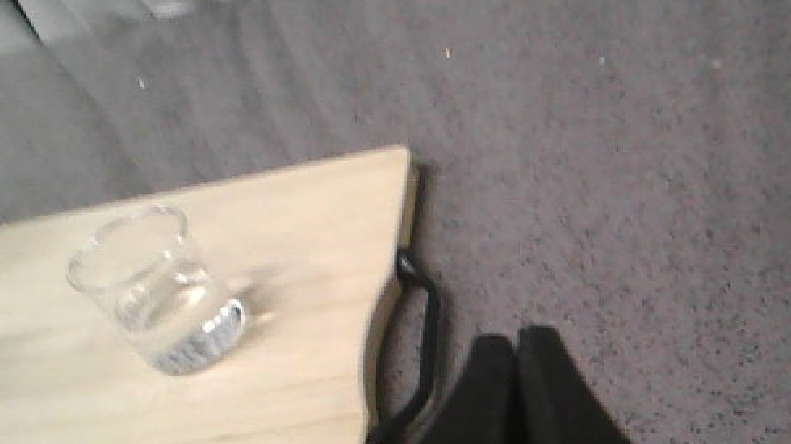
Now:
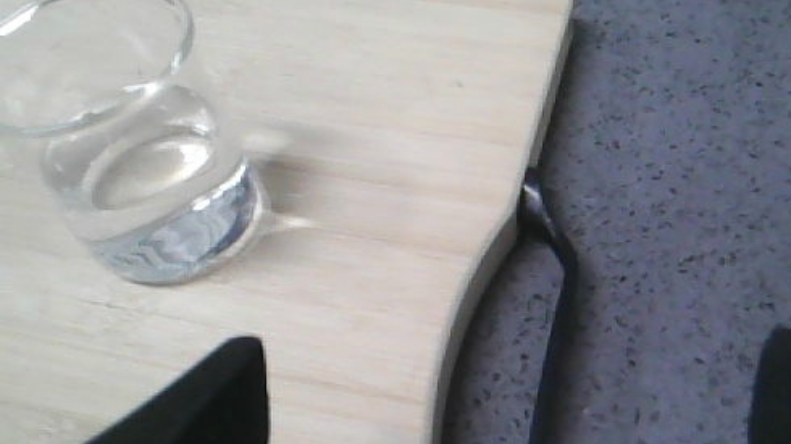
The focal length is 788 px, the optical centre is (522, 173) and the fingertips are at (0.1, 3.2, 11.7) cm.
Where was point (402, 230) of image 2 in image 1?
[328, 301]
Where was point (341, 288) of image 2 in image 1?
[298, 339]
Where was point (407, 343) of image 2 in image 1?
[342, 352]
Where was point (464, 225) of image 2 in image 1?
[364, 287]
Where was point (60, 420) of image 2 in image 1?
out of view
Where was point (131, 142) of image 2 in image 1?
[163, 295]
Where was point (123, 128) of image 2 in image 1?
[157, 286]
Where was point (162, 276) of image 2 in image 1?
[197, 365]
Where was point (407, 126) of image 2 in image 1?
[322, 248]
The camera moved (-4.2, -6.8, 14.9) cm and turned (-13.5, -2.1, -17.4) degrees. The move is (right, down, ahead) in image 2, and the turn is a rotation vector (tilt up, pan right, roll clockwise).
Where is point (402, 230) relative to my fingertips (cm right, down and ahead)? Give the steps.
Match in image 1: (328, 301)
Lens distortion: small
Corrected for the turn = (328, 301) rotated by (13.5, 2.1, 17.4) degrees = (357, 58)
Disparity in y = 58 - 230 = -172 px
Pixels from centre = 58 - 173 = -115 px
Depth = (focal length * move down - pixels from centre * move ahead) / disparity = (788 * (-6.8) - (-115) * 14.9) / (-172) = (-5358.4 - (-1713.5)) / (-172) = -3644.9 / (-172) = 21.2 cm
Right of the camera = (x - centre x) * depth / focal length = (402 - 522) * 21.2 / 788 = -3.2 cm
Down from the camera = (y - centre y) * depth / focal length = (230 - 173) * 21.2 / 788 = 1.5 cm
Offset = (right, down, depth) - fingertips = (-3.2, 1.5, 21.2) - (0.1, 3.2, 11.7) = (-3.3, -1.7, 9.5) cm
Between the fingers? no
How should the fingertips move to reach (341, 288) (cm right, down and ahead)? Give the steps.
Match in image 1: (298, 339)
Lens distortion: small
Corrected for the turn = (298, 339) rotated by (13.5, 2.1, 17.4) degrees = (320, 85)
Disparity in y = 85 - 288 = -203 px
Pixels from centre = 85 - 173 = -88 px
Depth = (focal length * move down - pixels from centre * move ahead) / disparity = (788 * (-6.8) - (-88) * 14.9) / (-203) = (-5358.4 - (-1311.2)) / (-203) = -4047.2 / (-203) = 19.9 cm
Right of the camera = (x - centre x) * depth / focal length = (341 - 522) * 19.9 / 788 = -4.6 cm
Down from the camera = (y - centre y) * depth / focal length = (288 - 173) * 19.9 / 788 = 2.9 cm
Offset = (right, down, depth) - fingertips = (-4.6, 2.9, 19.9) - (0.1, 3.2, 11.7) = (-4.7, -0.3, 8.2) cm
Between the fingers? no
